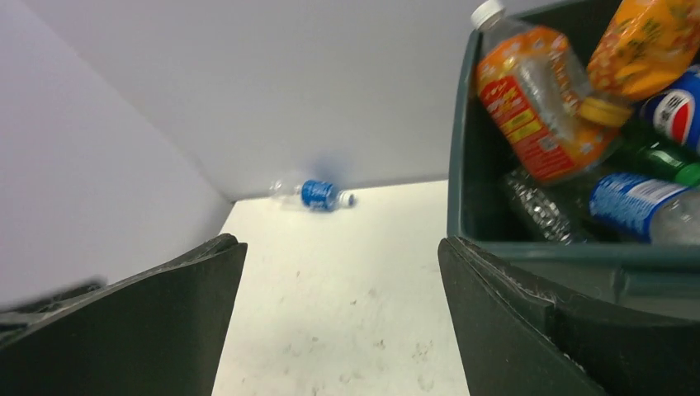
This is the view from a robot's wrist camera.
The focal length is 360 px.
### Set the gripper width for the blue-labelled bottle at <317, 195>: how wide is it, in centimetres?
Approximately 7 cm.

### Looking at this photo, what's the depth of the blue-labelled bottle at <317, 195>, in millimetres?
Approximately 801 mm.

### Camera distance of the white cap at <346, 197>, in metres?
Approximately 0.82 m.

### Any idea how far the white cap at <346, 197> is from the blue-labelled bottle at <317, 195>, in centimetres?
Approximately 7 cm.

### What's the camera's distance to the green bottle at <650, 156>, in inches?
Approximately 12 in.

